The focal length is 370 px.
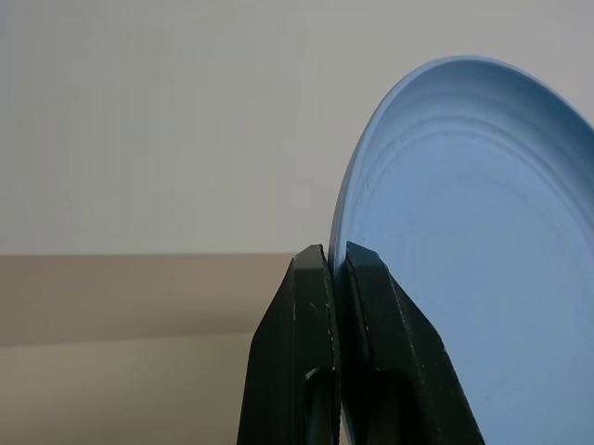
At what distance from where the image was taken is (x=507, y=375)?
135mm

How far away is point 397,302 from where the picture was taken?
70 millimetres

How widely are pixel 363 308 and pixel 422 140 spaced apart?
0.097m

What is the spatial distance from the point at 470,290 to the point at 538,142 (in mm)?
94

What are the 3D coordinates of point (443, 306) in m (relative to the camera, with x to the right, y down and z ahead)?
(0.051, 0.030, 0.129)

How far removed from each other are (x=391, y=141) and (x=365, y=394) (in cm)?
9.5

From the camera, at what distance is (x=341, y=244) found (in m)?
0.088

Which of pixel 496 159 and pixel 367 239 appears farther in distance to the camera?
pixel 496 159

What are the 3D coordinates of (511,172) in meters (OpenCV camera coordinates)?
(0.098, -0.023, 0.168)

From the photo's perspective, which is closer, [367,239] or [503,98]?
[367,239]

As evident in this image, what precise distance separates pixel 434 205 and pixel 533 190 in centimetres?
6.9

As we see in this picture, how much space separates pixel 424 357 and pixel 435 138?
4.30 inches

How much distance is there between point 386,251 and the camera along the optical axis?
4.87 inches

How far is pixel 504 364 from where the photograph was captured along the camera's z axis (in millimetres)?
136

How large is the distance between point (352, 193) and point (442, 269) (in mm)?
54

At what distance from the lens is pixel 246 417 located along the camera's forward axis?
5.7cm

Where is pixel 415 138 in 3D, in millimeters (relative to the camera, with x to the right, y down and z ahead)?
(46, -33, 143)

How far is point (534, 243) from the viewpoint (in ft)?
0.546

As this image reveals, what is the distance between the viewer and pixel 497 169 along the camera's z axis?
0.163 m

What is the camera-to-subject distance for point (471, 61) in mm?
149
